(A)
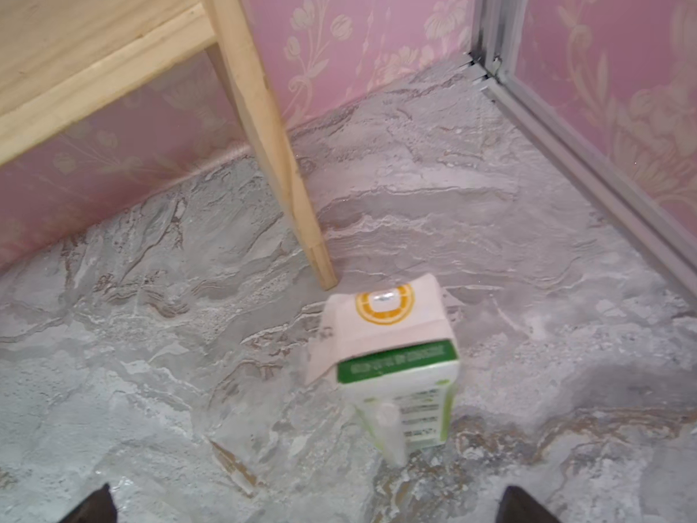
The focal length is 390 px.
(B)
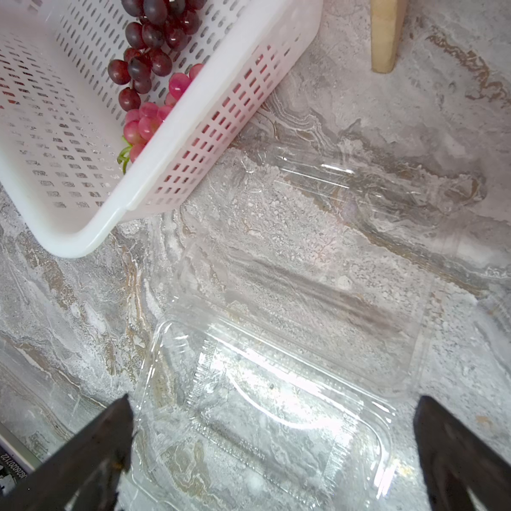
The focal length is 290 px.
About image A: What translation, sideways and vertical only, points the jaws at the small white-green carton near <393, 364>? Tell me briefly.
3.2 cm right and 0.5 cm up in the tool frame.
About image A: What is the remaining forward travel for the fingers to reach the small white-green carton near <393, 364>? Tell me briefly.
Something like 4.9 cm.
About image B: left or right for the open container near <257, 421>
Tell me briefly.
Left, I think.
